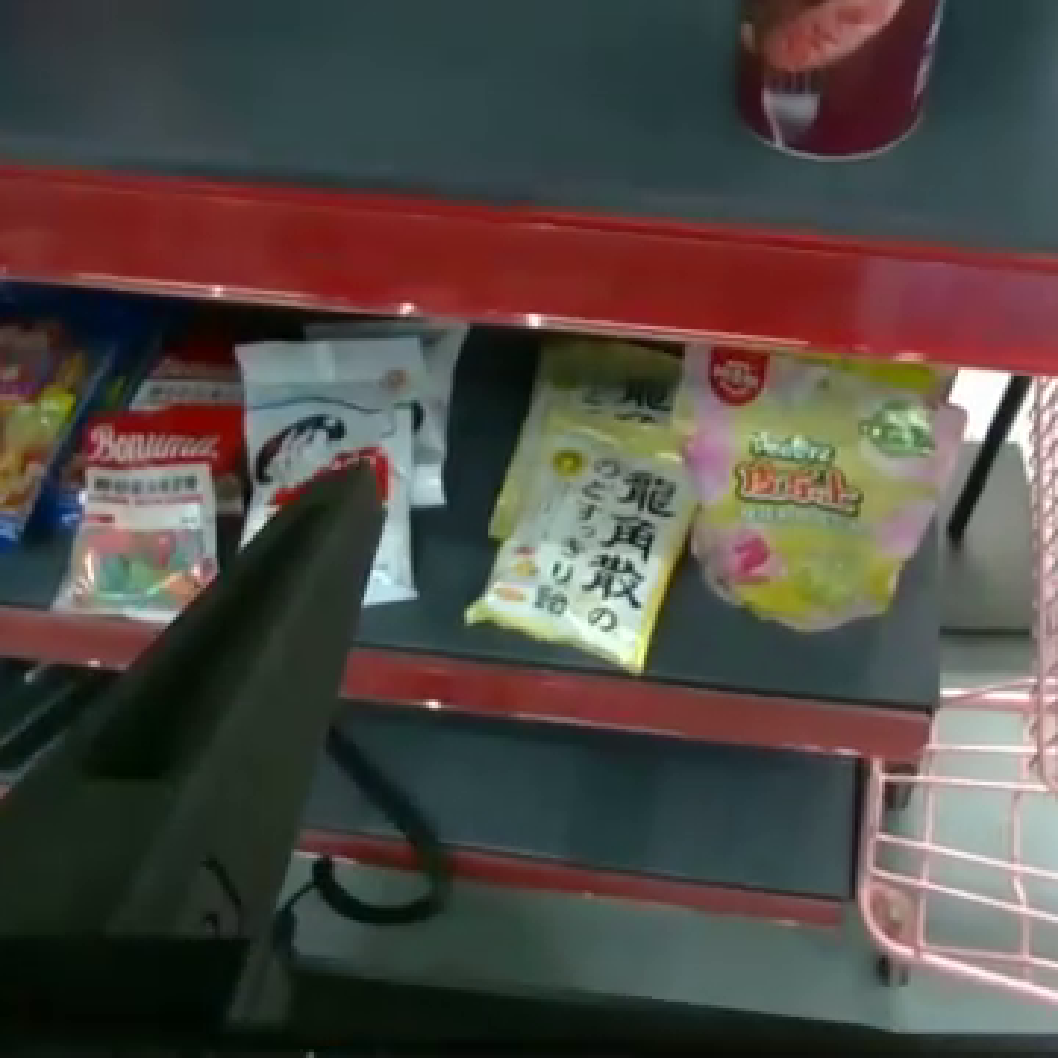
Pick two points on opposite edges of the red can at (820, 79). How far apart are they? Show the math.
Physical size ≈ 5.8 cm
Edge pixels: (739, 79), (927, 79)
Size in the image = 927 − 739 = 188 px
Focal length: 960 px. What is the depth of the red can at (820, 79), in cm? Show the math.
Depth = focal length × physical size ÷ size in the image = 960 × 5.8 ÷ 188 = 29.6 cm
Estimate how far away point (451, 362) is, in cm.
78.2
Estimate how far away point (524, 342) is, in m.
0.81
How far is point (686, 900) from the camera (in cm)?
103.8
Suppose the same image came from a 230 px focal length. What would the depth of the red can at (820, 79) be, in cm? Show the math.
Depth = focal length × physical size ÷ size in the image = 230 × 5.8 ÷ 188 = 7.1 cm
